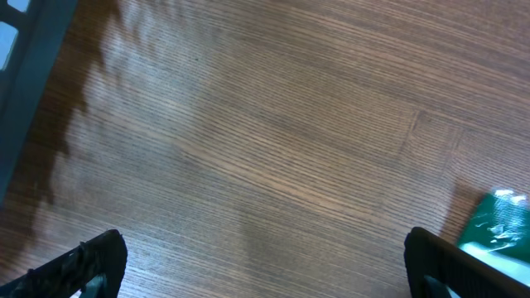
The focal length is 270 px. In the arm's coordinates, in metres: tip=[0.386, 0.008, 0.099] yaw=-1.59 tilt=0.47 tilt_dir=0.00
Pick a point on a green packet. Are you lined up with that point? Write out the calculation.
Green packet: at (493, 240)
Going straight down, the gripper lands at: (265, 195)
Gap right in the image ≈ 0.179 m
Gap up in the image ≈ -0.033 m
Image right, in the arm's axes = (cos(yaw), sin(yaw)) = (cos(-1.59), sin(-1.59)) = (-0.019, -1.000)
Image up, in the arm's axes = (-sin(yaw), cos(yaw)) = (1.000, -0.019)
Move = gap right × image right + gap up × image up = 0.179 × (-0.019, -1.000) + (-0.033) × (1.000, -0.019) = (-0.036, -0.178) m
Target = tip + move = (0.386, 0.008) + (-0.036, -0.178) = (0.350, -0.170) m
Length of the move = √((-0.036)² + (-0.178)²) = 0.182 m
Lined up (within 0.02 m)? 0.182 ≥ 0.02, so no
